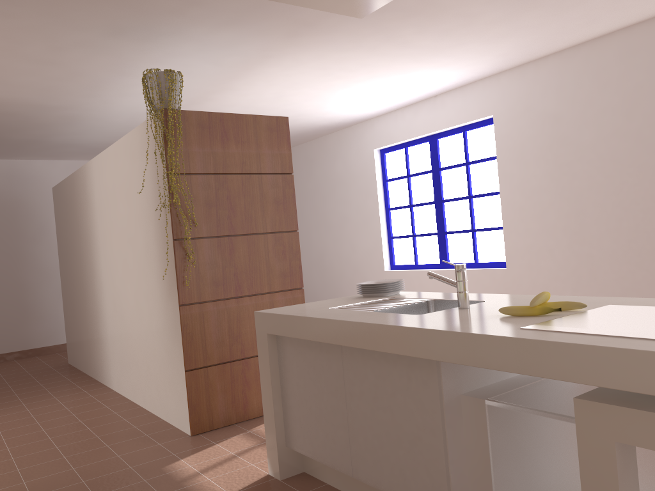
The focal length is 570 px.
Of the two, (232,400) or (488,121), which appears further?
(488,121)

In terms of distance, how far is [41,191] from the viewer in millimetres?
7311

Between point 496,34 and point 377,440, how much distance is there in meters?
3.19

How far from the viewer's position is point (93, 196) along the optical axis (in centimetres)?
495

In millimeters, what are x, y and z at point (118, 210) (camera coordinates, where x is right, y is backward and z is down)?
(-1601, -4348, -267)

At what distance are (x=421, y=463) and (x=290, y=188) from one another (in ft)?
7.77

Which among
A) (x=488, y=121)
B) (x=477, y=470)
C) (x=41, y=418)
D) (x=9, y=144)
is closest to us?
(x=477, y=470)

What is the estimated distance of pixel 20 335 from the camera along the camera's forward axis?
710 cm

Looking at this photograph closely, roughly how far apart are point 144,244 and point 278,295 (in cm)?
99

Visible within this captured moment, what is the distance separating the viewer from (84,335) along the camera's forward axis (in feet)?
18.5

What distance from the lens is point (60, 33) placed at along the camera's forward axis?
3411 millimetres

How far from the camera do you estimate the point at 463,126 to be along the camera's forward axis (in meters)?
5.67

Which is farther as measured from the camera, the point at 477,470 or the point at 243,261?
the point at 243,261

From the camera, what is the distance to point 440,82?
5.29 metres

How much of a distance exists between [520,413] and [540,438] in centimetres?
9

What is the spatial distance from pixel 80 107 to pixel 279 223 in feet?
8.09

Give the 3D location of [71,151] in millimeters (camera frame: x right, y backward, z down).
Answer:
(-3135, -6941, -1154)

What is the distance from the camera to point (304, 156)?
25.7ft

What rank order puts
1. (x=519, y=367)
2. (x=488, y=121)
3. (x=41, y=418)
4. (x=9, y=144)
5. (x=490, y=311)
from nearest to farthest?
(x=519, y=367) → (x=490, y=311) → (x=41, y=418) → (x=488, y=121) → (x=9, y=144)

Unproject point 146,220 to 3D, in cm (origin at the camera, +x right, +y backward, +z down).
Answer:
(-122, -382, -17)

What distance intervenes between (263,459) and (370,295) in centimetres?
103

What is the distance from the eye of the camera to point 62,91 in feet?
14.9

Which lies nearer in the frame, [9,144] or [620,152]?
[620,152]
